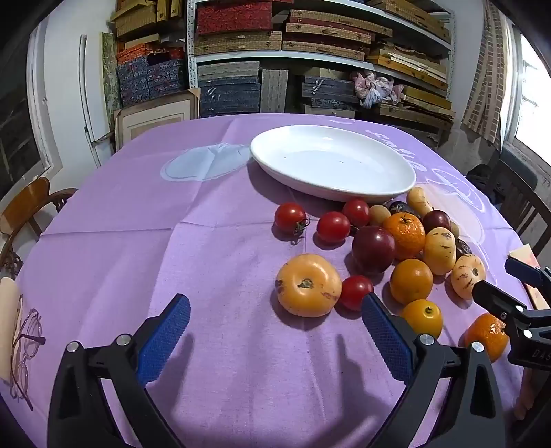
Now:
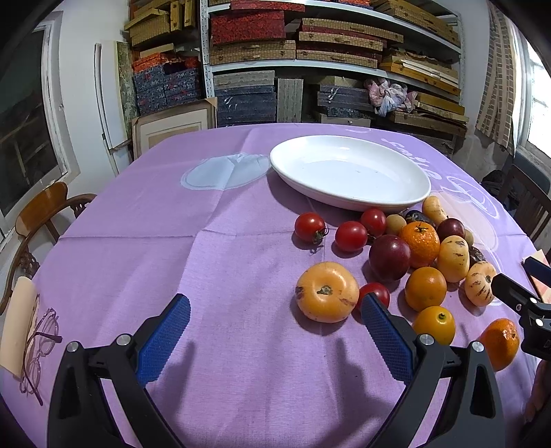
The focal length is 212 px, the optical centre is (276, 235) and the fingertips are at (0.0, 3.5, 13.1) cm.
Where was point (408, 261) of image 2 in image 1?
[393, 252]
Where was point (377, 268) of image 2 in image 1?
[361, 260]
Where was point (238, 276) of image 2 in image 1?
[217, 269]
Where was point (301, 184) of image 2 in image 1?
[283, 174]
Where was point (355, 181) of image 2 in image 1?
[338, 172]
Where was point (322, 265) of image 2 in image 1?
[303, 257]
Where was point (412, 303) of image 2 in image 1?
[397, 296]
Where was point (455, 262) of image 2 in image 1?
[442, 255]
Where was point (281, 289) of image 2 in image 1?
[261, 283]
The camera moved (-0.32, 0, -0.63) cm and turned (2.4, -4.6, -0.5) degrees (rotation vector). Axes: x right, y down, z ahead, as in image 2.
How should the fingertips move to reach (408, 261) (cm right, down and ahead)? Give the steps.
Same point in image 1: (393, 252)
Lens distortion: too large to triangulate
Depth by eye ≈ 15.1 cm
Right of the camera ≈ 11.0 cm
Down from the camera ≈ 2.1 cm
From the fingertips = (right, down, depth) − fingertips = (11.0, 2.1, 15.1) − (0.0, 3.5, 13.1) = (11.0, -1.4, 2.0) cm
Would closing now pinch that exact spot? no
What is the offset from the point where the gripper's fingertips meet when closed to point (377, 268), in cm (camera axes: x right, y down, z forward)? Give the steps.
Same point in image 1: (361, 260)
Lens distortion: small
With the camera's turn undone = (361, 260) rotated by (-2.4, 4.6, 0.5) degrees = (382, 271)
Parallax in x = 382 − 377 = 5 px, too small to triangulate
Depth by eye ≈ 15.9 cm
Right of the camera ≈ 8.3 cm
Down from the camera ≈ 2.7 cm
From the fingertips = (right, down, depth) − fingertips = (8.3, 2.7, 15.9) − (0.0, 3.5, 13.1) = (8.3, -0.8, 2.8) cm
Would closing now pinch that exact spot? no
